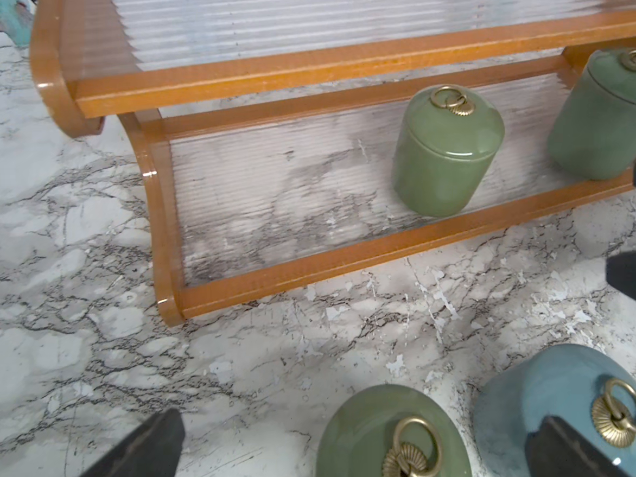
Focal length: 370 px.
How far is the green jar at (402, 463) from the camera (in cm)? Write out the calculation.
Real span ≈ 7.2 cm
Edges: (317, 463), (469, 463)
Span in the image = 469 - 317 = 152 px
Depth = focal length × real span / span in the image = 370 × 7.2 / 152 = 17.5 cm
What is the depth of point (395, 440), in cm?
16.5
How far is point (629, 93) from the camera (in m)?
0.290
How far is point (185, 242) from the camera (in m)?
0.302
